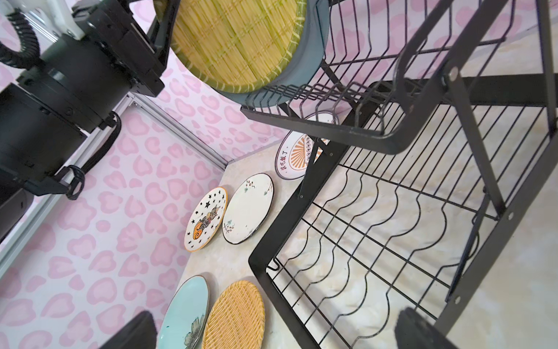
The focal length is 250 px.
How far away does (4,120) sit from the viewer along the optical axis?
16.5cm

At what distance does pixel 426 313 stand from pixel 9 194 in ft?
1.336

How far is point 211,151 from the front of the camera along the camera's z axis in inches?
37.99

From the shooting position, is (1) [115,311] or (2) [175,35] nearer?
(2) [175,35]

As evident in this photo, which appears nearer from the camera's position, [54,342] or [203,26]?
[203,26]

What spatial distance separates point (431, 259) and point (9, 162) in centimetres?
41.4

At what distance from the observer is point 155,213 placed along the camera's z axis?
0.809 m

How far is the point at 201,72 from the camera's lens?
0.963ft

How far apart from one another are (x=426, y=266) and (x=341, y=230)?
0.135 metres

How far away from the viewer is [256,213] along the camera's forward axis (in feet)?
2.098

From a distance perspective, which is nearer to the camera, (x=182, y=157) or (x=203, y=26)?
(x=203, y=26)

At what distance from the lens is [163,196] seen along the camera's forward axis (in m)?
0.838

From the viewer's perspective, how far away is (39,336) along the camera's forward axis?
570 mm

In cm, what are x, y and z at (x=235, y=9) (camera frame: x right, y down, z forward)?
(-5.0, -17.7, 28.8)

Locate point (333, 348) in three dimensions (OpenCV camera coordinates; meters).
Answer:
(0.075, 0.227, 0.334)

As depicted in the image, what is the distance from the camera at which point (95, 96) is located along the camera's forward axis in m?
0.195

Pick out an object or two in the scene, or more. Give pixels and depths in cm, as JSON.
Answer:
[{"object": "pale green floral plate", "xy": [184, 320], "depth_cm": 60.4}, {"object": "sunburst plate", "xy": [298, 154], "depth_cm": 65.2}]

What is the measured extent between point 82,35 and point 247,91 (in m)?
0.179
